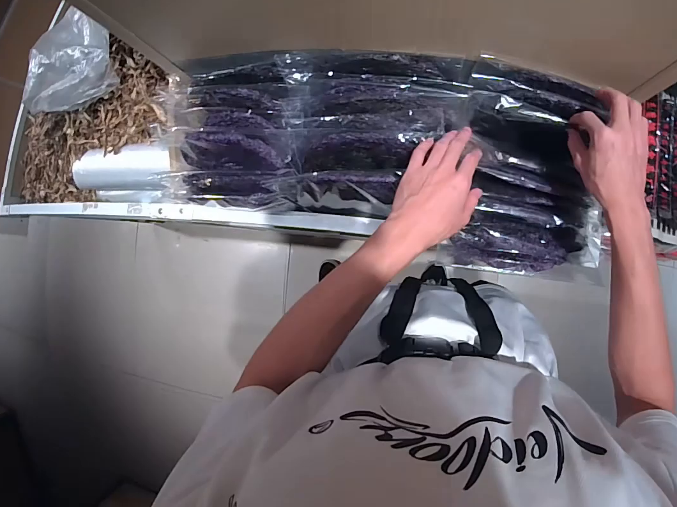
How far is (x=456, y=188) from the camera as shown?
0.419m

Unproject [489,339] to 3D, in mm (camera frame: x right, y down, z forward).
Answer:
(177, 101, 429)

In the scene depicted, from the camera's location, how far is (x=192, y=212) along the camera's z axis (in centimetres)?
67.8

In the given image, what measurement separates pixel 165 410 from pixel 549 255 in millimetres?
2316

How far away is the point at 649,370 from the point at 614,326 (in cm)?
6.8

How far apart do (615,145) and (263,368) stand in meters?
0.439

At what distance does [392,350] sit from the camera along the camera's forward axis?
1.407 feet

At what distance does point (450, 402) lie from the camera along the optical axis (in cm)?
29.1

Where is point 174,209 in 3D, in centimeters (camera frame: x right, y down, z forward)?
(-31.4, -8.9, 69.4)

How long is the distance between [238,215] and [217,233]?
118.3 centimetres

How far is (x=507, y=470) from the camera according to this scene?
0.674 ft

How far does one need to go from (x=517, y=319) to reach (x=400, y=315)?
0.535ft

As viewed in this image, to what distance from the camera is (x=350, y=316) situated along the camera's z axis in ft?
1.374

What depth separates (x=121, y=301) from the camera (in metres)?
2.082

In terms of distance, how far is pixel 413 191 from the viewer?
1.409ft

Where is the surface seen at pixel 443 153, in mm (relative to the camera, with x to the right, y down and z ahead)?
(120, -122, 446)

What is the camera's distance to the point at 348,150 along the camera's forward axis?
53.7 cm
